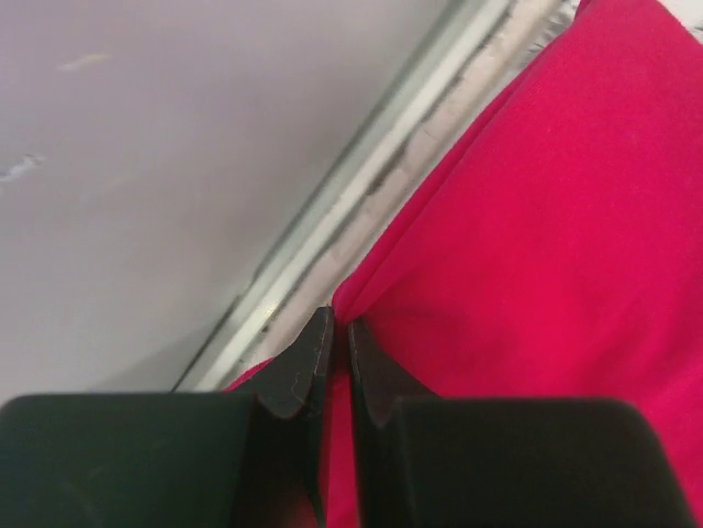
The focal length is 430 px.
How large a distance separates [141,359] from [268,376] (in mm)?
141

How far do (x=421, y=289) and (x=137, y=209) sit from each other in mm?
96

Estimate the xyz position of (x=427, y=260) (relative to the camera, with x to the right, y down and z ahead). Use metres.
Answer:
(0.027, -0.003, 0.139)

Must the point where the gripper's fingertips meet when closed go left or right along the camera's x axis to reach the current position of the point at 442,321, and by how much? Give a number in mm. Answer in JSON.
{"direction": "right", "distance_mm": 34}

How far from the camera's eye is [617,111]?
13.2cm

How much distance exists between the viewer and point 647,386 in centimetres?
13.3

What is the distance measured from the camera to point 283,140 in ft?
0.575

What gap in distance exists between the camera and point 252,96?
0.146 m

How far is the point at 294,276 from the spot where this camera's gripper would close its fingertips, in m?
0.063

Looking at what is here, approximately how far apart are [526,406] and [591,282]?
0.396 feet

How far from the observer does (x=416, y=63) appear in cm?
19.0

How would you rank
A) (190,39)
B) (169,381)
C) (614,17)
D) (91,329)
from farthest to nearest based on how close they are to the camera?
(169,381) > (91,329) > (614,17) > (190,39)

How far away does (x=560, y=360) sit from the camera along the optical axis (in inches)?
5.46

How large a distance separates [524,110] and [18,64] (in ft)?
0.445

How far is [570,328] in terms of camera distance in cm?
13.7

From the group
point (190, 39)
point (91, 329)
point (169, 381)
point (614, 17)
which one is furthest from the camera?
point (169, 381)

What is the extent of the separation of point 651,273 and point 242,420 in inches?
5.49

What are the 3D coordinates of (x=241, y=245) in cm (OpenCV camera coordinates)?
(-4.8, -1.0, 20.5)

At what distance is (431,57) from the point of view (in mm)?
187

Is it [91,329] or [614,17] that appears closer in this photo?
[614,17]

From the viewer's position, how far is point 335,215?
201 millimetres

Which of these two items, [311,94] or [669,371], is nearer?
[669,371]

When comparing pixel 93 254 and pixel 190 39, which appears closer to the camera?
pixel 190 39

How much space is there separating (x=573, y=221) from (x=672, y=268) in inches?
1.27

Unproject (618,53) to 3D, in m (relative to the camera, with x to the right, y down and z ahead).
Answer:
(0.086, -0.067, 0.133)

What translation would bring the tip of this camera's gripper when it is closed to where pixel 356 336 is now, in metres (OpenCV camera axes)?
(0.005, 0.000, -0.034)

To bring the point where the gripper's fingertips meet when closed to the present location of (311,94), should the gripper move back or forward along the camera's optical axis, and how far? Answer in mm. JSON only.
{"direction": "forward", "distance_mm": 20}
